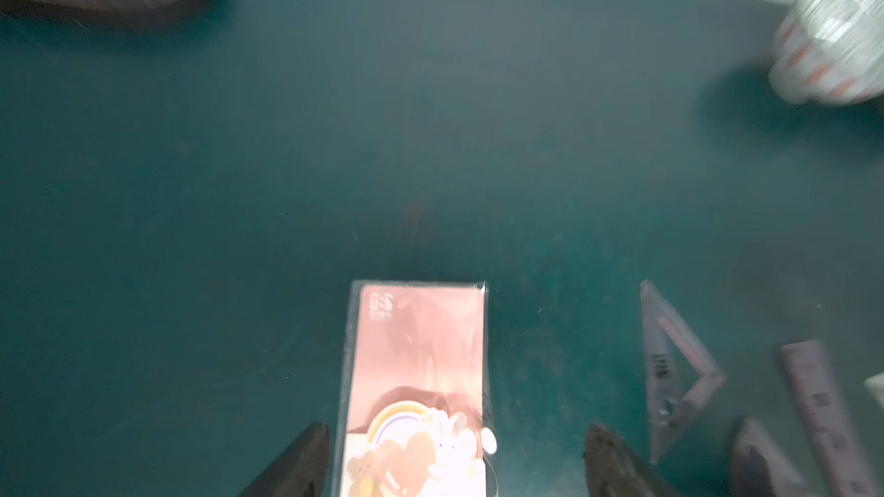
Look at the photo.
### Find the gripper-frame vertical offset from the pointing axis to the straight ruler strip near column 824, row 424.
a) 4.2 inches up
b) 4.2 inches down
b) 4.2 inches down

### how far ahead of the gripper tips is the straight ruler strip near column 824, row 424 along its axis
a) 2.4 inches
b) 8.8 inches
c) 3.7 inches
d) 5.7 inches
c) 3.7 inches

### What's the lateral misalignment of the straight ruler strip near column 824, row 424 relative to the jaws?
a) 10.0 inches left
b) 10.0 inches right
b) 10.0 inches right

